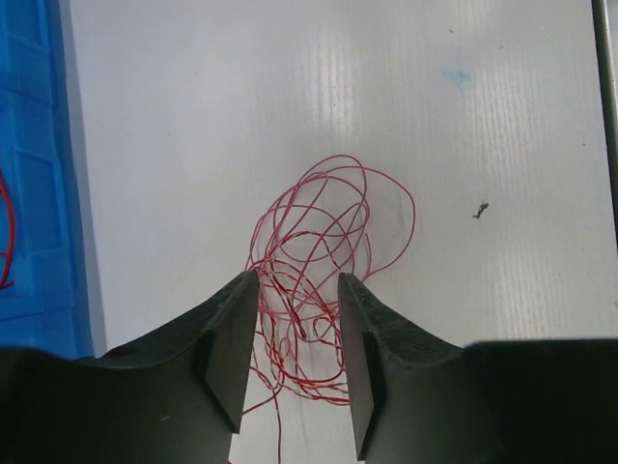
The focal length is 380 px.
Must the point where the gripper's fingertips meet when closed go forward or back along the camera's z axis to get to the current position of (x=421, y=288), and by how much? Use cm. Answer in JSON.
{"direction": "forward", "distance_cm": 9.1}

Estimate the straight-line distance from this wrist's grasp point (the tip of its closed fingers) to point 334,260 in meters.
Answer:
0.106

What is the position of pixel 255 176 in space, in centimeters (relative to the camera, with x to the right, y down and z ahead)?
(-4.0, -4.3, 26.8)

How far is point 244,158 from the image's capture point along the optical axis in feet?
0.884

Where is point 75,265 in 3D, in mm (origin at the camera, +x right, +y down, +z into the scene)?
(-181, 21, 288)

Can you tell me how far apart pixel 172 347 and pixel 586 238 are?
0.237 m

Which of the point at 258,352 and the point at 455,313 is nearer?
the point at 455,313

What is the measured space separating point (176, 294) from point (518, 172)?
247mm

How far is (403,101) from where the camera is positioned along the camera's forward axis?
24.4cm

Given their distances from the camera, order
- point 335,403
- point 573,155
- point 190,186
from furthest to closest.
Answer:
point 190,186 > point 335,403 > point 573,155

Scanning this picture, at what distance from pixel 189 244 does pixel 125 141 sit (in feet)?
0.324

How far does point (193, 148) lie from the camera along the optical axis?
280mm

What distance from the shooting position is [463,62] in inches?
9.26

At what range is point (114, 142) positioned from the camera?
11.67 inches

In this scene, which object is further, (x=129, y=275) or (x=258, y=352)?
(x=129, y=275)

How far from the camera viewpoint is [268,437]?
0.263m

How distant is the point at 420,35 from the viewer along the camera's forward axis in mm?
241

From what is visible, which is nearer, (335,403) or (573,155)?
(573,155)

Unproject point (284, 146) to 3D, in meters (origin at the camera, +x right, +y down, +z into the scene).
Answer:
(-0.019, -0.063, 0.263)

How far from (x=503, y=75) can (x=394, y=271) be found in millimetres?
138

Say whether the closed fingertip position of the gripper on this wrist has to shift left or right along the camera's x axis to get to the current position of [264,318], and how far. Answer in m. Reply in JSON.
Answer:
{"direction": "left", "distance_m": 0.027}

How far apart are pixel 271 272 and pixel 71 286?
15.1cm

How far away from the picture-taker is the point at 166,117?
285 millimetres

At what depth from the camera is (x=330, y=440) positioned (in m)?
0.253

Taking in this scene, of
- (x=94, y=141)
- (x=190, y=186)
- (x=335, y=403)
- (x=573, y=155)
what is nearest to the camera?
(x=573, y=155)

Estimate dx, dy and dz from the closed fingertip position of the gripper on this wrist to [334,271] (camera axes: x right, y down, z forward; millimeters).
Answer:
(21, 6, 104)

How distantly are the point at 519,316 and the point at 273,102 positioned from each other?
0.211 metres
